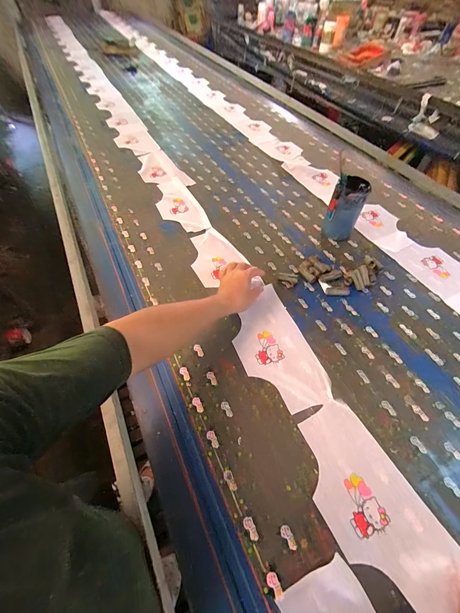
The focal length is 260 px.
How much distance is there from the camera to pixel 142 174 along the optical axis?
1100mm

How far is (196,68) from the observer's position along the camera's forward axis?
220.5cm

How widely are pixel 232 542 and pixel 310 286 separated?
1.912ft

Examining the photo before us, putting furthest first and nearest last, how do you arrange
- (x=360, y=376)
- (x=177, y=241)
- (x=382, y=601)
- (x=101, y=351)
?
(x=177, y=241)
(x=360, y=376)
(x=382, y=601)
(x=101, y=351)

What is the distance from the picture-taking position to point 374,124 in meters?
1.947

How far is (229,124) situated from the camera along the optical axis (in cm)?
141.6

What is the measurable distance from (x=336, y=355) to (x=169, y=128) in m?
1.592

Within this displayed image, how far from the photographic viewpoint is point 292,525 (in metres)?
0.447

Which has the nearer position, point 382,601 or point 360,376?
point 382,601

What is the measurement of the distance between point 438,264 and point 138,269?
909 millimetres

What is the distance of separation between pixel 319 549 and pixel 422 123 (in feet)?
7.641

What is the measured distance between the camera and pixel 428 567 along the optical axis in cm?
41.2

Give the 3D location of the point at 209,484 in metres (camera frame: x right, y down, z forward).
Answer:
(-0.037, 0.329, 0.486)

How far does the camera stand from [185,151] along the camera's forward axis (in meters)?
1.227

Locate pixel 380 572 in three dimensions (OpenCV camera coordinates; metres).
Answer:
(0.234, 0.415, 0.411)

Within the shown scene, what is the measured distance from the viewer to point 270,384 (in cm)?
58.2

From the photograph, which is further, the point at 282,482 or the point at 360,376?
the point at 360,376

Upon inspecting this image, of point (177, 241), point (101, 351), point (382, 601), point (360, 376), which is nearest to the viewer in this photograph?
point (101, 351)

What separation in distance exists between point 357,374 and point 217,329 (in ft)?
1.118

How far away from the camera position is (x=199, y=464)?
504 millimetres

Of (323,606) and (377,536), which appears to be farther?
(377,536)

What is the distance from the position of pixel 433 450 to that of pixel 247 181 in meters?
1.044

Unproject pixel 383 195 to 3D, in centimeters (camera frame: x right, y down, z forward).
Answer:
(59.7, -43.5, 102.7)
